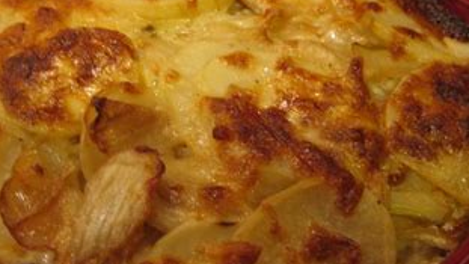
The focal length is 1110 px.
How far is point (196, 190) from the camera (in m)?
0.411
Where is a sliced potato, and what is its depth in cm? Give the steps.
Location: (320, 217)
Opposite edges: (240, 225), (394, 242)
Span in the image = √((394 - 240)² + (242 - 225)²) = 155 px
Physical span ≈ 5.6 cm
Depth = focal length · physical span / span in the image = 1110 · 5.6 / 155 = 40.1 cm
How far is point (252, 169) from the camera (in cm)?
41.7
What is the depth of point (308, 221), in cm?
40.3
